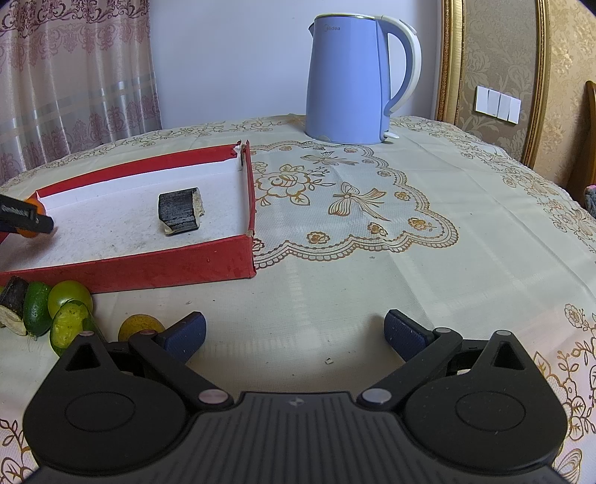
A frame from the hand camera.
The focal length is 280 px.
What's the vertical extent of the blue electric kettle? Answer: 0.209 metres
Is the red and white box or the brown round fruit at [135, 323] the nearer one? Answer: the brown round fruit
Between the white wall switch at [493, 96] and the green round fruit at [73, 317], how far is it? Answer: 1.044 metres
